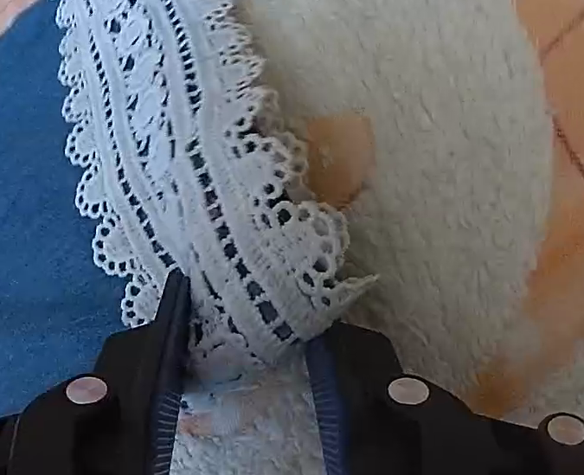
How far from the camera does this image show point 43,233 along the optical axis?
16.2 cm

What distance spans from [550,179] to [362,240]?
0.04 metres

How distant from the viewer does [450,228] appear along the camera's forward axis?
110 mm

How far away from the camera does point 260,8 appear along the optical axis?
0.507 ft

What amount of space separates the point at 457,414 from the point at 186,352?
59mm

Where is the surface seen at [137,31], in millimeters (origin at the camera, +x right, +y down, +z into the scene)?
(-50, -66, 157)

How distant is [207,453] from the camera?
124 mm

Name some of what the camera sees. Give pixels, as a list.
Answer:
- lace hem [169, 110]

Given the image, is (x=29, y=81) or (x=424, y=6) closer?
(x=424, y=6)

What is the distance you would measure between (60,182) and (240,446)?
105 mm

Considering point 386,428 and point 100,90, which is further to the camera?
point 100,90

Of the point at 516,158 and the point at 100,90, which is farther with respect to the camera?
the point at 100,90

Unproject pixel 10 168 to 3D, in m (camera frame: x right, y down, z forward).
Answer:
(-0.109, -0.024, 0.184)

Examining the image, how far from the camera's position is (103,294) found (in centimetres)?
14.2

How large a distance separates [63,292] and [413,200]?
10.5 cm

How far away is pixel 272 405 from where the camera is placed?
11.9cm

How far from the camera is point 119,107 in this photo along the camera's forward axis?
5.98 inches

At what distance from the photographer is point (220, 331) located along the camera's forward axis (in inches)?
4.46
